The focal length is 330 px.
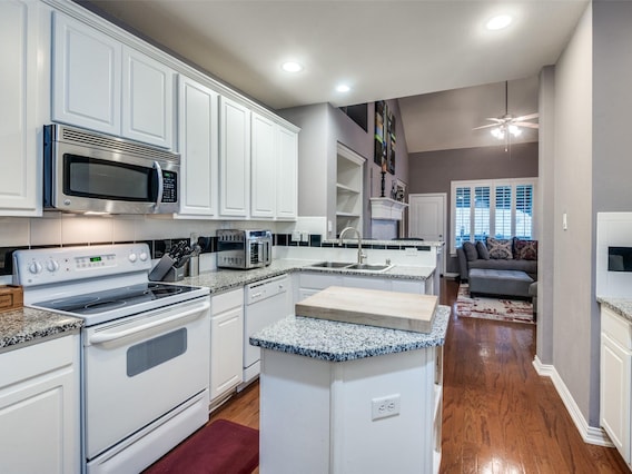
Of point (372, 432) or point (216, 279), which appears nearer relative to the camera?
point (372, 432)

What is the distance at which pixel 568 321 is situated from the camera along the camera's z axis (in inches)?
90.1

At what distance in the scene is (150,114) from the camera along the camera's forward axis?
6.77 feet

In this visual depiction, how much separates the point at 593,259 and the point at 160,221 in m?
2.81

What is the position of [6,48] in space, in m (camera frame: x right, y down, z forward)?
(-1.29, -0.78, 1.44)

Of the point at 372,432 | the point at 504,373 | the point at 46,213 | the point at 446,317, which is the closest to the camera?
the point at 372,432

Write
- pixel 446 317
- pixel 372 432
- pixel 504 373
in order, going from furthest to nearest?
pixel 504 373
pixel 446 317
pixel 372 432

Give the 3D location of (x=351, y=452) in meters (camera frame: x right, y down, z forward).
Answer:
(0.11, 0.68, 1.06)

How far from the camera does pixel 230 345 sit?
2.33 m

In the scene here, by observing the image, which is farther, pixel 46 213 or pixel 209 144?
pixel 209 144

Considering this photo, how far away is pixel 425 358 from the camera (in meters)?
1.12

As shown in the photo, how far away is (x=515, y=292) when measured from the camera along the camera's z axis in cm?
532

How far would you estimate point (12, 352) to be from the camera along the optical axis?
1.22 m

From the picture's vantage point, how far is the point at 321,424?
41.9 inches

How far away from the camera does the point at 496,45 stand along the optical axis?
241 centimetres

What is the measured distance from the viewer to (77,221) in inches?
77.8

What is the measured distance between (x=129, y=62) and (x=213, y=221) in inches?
54.3

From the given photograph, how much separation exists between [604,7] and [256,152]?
253cm

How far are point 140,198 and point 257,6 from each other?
137 cm

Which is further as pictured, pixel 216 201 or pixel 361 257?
pixel 361 257

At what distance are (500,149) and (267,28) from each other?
23.3ft

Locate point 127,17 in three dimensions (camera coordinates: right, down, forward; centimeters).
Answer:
(-121, -142, 220)

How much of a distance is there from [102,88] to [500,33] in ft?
8.26
